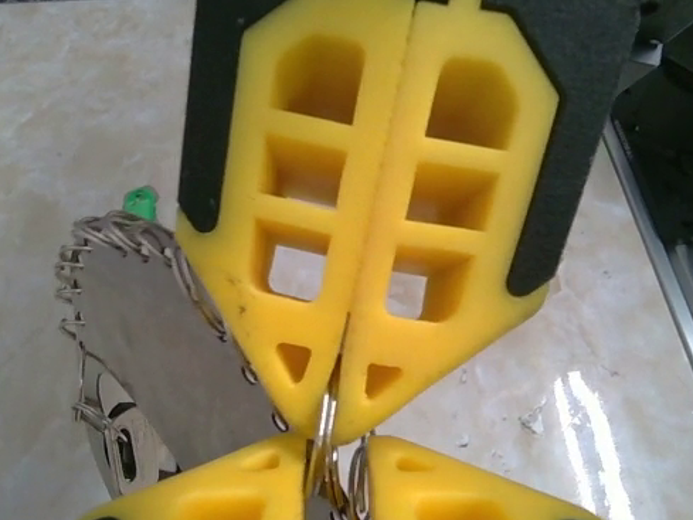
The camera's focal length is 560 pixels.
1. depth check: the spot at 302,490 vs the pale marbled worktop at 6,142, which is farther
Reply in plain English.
The pale marbled worktop at 6,142 is the farther one.
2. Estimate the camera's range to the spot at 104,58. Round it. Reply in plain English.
I'd say 53 centimetres.
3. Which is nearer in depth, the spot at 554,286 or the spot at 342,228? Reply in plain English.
That's the spot at 342,228.
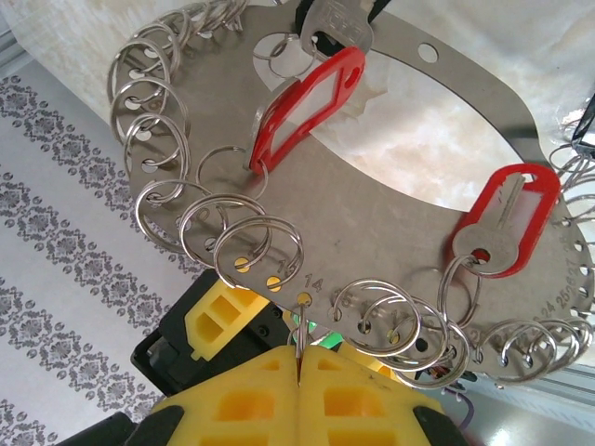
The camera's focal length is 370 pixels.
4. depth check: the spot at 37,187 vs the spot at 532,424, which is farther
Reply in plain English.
The spot at 37,187 is the farther one.
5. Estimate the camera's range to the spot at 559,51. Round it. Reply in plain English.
I'd say 14 centimetres.
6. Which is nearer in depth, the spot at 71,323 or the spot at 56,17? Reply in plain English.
That's the spot at 56,17.
